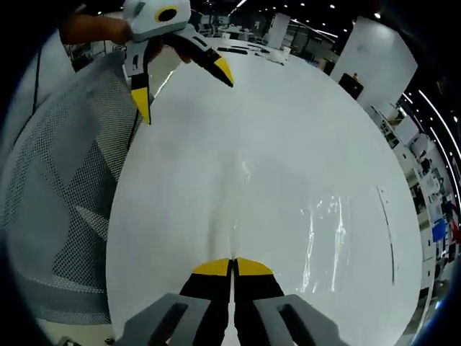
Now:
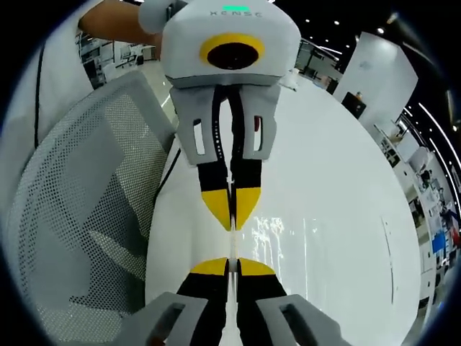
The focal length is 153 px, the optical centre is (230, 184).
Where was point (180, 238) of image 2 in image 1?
[145, 190]
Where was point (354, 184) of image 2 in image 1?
[343, 149]
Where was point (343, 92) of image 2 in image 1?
[339, 73]
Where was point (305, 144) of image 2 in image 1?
[286, 108]
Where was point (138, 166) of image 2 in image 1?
[117, 134]
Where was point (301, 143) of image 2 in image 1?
[282, 108]
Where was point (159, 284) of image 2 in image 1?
[122, 236]
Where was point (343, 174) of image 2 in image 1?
[330, 138]
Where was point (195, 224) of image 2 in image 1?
[160, 177]
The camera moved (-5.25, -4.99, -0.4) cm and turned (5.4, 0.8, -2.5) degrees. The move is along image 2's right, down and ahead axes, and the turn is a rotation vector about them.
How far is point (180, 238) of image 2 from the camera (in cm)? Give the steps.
In image 1: (145, 190)
Lens distortion: too large to triangulate
Estimated depth: about 18.4 cm
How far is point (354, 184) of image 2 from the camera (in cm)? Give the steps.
In image 1: (343, 149)
Lens distortion: too large to triangulate
Estimated depth: about 32.9 cm
